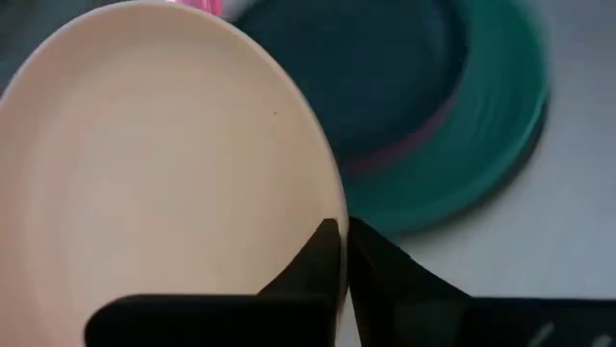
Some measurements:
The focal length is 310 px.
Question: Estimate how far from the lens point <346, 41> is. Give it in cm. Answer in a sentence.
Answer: The depth is 26.5 cm.

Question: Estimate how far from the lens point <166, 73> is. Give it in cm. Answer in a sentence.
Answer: The depth is 13.5 cm.

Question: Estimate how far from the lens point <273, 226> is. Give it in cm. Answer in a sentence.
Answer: The depth is 12.4 cm.

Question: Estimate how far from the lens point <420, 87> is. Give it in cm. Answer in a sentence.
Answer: The depth is 24.0 cm.

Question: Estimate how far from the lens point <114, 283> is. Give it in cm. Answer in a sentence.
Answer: The depth is 14.9 cm.

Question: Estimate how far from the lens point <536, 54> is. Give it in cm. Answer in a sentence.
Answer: The depth is 21.0 cm.

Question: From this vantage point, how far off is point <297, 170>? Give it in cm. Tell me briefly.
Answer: 11.8 cm.

